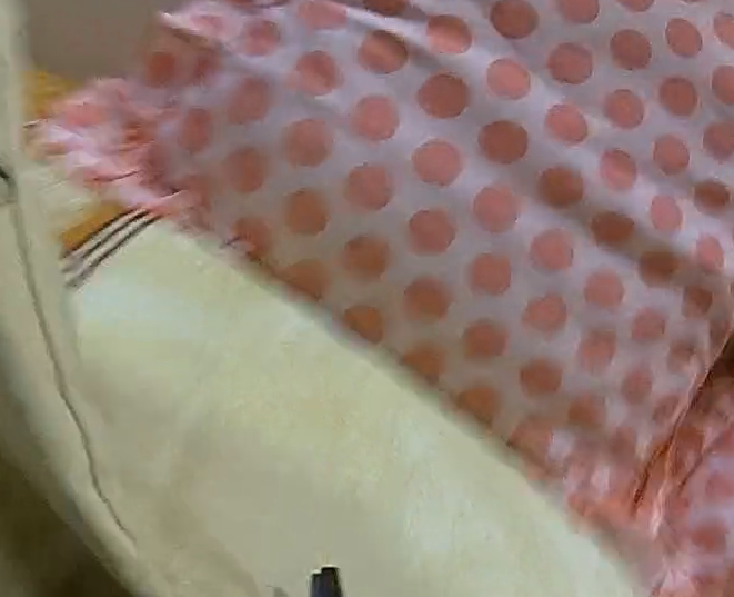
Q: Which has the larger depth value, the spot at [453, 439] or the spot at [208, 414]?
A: the spot at [453, 439]
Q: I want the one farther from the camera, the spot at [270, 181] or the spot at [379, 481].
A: the spot at [270, 181]
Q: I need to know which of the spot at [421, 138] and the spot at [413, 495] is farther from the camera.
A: the spot at [421, 138]
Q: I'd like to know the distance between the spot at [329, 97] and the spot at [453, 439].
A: 21.9 cm
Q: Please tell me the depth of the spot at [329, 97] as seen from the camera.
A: 39.6 cm
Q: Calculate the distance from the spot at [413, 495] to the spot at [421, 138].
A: 20.6 cm
